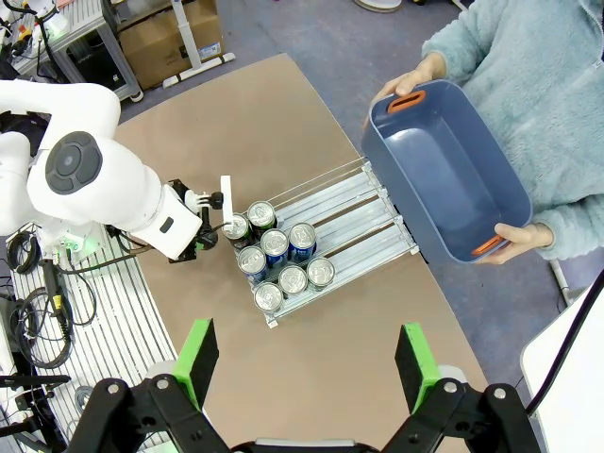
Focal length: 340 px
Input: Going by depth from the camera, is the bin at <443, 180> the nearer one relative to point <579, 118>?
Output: Nope
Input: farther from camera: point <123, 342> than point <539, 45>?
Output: Yep
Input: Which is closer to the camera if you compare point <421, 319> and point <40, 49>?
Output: Point <421, 319>
